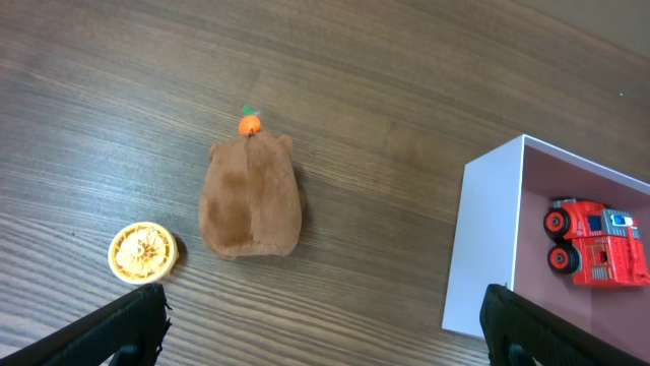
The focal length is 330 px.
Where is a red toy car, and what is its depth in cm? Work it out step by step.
Pixel: (596, 253)
Opposite edges: (594, 202), (598, 286)
Size in the image = √((598 − 594)² + (286 − 202)²) = 84 px
Actual size ≈ 9.1 cm
Distance from the camera = focal length × actual size ÷ size in the image = 330 × 9.1 ÷ 84 = 35.8 cm
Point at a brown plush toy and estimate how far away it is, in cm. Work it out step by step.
Pixel: (249, 204)
Opposite edges: (203, 187), (297, 187)
Size in the image = 297 − 203 = 94 px
Actual size ≈ 7.4 cm
Distance from the camera = focal length × actual size ÷ size in the image = 330 × 7.4 ÷ 94 = 26.0 cm
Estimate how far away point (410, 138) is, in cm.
39.1
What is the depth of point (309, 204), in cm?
34.0
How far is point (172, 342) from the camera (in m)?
0.278
